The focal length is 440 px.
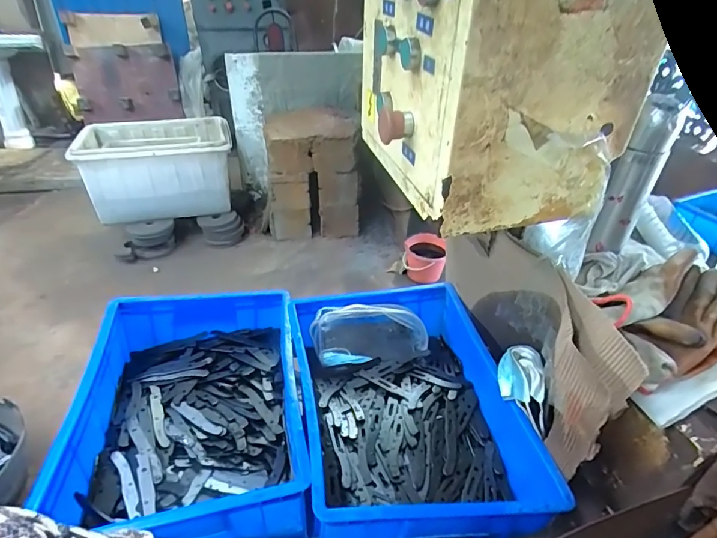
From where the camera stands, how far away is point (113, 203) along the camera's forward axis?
6.813ft

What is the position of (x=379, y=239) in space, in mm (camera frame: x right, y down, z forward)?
(115, -160, 2383)

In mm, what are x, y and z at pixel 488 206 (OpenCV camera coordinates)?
(135, -65, 458)

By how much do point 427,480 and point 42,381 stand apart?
5.094ft

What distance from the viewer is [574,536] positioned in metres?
0.39

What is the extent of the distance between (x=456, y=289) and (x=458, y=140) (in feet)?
1.48

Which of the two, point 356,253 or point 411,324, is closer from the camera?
point 411,324

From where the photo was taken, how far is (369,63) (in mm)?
598

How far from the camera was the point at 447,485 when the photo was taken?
0.61m

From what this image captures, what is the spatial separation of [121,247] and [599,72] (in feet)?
7.20

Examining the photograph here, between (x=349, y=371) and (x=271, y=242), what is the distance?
1759mm

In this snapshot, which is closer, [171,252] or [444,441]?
[444,441]

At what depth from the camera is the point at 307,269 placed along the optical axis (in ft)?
7.51

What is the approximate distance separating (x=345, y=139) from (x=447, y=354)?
5.084 feet

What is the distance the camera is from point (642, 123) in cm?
50.9

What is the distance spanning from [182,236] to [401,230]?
113.6 centimetres

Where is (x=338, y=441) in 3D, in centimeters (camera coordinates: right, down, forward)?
(-2.9, 25.2, 64.5)

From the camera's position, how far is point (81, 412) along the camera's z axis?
0.59m

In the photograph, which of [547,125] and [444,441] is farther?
[444,441]

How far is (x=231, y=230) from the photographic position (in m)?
2.36

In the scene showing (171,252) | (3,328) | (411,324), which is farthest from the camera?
(171,252)

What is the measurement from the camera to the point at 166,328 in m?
0.80

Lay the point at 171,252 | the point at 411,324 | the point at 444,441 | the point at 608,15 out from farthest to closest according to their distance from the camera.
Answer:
the point at 171,252, the point at 411,324, the point at 444,441, the point at 608,15
